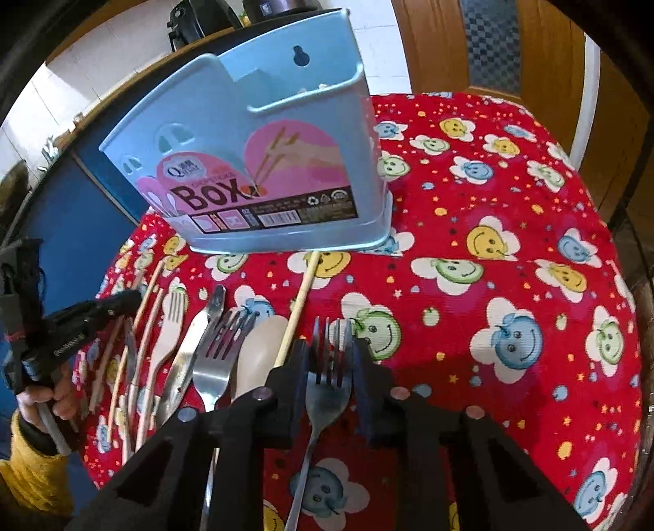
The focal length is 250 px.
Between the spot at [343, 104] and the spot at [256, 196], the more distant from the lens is the spot at [256, 196].
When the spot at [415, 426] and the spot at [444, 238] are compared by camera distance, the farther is the spot at [444, 238].
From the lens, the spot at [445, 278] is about 11.5 cm away.
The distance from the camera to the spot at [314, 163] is 11.0 cm.
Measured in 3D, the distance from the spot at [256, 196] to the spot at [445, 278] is 11.1 cm.
